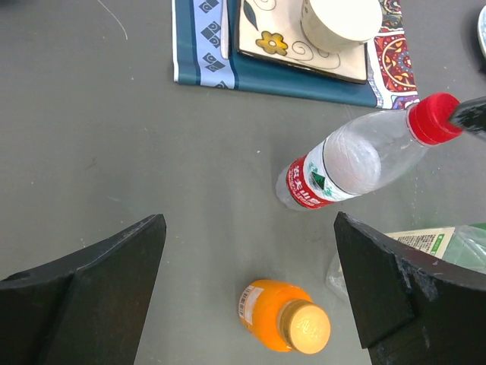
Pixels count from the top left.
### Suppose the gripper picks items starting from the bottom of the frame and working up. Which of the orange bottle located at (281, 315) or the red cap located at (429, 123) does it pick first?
The orange bottle

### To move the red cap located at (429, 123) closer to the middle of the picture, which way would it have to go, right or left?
Left

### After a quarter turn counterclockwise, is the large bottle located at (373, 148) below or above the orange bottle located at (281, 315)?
Above

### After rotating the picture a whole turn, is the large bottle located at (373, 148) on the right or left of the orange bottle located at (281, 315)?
Right

